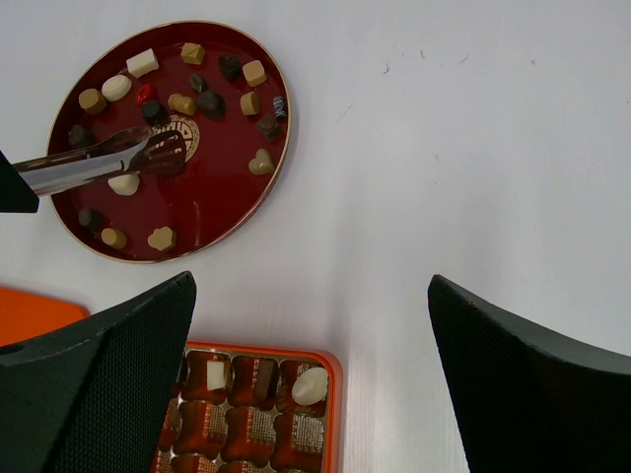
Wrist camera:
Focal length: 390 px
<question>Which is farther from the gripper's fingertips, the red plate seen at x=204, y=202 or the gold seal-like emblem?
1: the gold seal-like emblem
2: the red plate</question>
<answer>1</answer>
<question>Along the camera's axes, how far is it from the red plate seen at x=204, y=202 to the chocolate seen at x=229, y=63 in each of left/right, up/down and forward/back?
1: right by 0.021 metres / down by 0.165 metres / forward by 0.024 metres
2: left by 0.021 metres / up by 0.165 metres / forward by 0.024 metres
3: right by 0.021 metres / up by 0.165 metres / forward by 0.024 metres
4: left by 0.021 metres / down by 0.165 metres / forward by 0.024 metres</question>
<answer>3</answer>
